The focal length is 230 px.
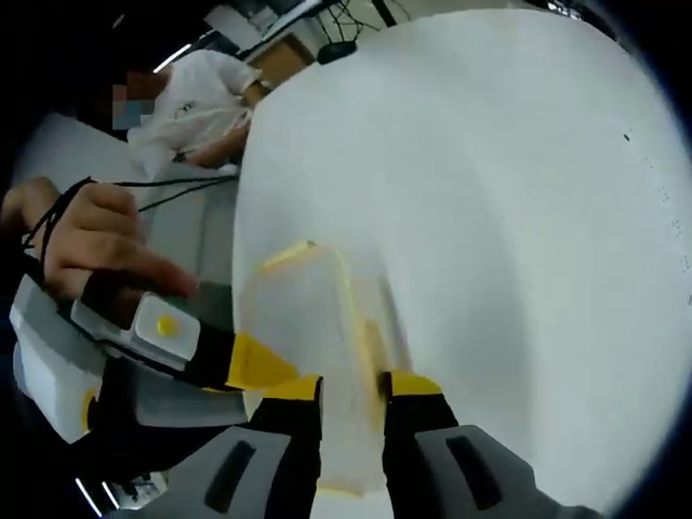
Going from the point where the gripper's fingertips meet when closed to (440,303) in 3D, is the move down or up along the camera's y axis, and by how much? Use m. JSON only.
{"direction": "up", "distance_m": 0.026}

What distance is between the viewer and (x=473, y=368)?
0.148 metres

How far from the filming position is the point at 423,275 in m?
0.184

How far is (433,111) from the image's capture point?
21.0cm

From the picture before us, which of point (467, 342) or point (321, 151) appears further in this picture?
point (321, 151)

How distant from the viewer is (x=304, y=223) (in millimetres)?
263

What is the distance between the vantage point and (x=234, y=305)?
302 mm

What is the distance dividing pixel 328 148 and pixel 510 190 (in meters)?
0.225

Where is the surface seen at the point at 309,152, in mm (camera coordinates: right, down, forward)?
(-56, -160, 291)

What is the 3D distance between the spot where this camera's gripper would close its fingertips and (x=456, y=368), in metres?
0.082

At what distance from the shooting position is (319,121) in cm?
30.2

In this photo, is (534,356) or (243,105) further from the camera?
(243,105)

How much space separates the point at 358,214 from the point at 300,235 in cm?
7.7

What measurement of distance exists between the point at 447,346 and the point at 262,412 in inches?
5.72

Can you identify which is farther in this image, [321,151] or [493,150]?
[321,151]

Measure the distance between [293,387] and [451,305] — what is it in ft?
0.441

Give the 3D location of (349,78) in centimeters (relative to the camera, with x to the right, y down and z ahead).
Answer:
(0.0, -32.9, 30.1)

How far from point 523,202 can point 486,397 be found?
0.538ft

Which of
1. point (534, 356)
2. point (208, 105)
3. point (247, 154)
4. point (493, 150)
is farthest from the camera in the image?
point (208, 105)

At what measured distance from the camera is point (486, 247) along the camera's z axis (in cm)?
16.2

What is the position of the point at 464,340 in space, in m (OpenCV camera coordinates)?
(0.089, 0.057, 0.156)

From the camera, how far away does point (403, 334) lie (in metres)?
0.182

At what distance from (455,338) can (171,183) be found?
0.460 meters

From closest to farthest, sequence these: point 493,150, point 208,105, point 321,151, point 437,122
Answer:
point 493,150, point 437,122, point 321,151, point 208,105

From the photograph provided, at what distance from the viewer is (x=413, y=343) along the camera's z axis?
17.6 centimetres

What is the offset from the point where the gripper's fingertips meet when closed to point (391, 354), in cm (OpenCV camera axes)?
(2.5, 1.9, 5.6)

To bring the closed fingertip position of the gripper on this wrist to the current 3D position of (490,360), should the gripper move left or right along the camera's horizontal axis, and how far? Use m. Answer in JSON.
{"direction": "right", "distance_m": 0.097}
